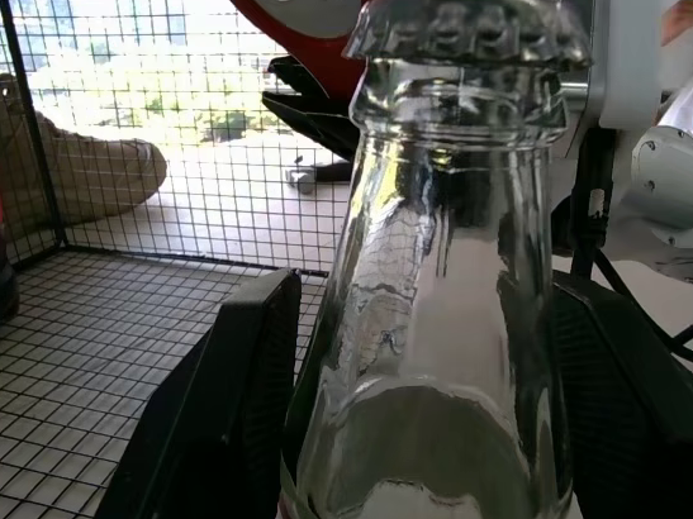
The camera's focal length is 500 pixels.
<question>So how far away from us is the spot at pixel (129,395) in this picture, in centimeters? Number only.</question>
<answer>25.6</answer>
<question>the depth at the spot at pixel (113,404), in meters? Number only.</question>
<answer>0.249</answer>
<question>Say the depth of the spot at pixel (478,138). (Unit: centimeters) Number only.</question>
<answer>6.8</answer>
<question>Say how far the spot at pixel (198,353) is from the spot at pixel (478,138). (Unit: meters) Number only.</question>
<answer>0.051</answer>
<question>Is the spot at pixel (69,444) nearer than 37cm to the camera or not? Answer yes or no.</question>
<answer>Yes.</answer>
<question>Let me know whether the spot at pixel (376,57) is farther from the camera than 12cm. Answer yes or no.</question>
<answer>No.</answer>
